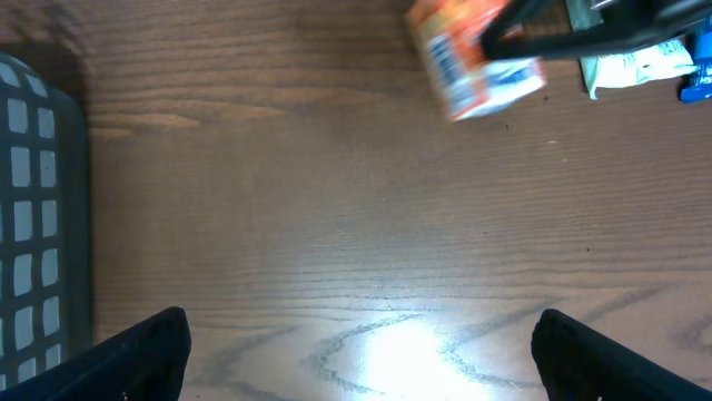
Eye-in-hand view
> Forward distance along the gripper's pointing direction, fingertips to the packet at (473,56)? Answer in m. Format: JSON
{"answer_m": 0.156}
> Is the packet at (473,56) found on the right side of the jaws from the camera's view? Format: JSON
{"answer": true}
